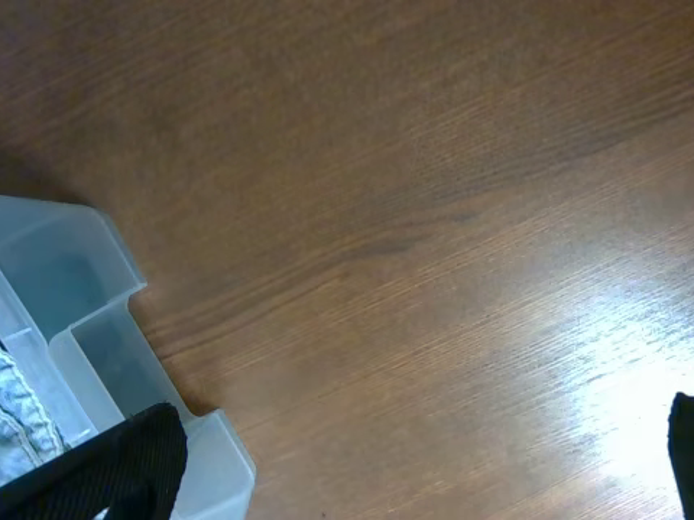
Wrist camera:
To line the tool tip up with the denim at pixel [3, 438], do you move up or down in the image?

Down

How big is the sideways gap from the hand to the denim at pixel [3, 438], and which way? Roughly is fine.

Left by 21 cm

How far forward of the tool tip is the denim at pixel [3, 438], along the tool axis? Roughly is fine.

11 cm

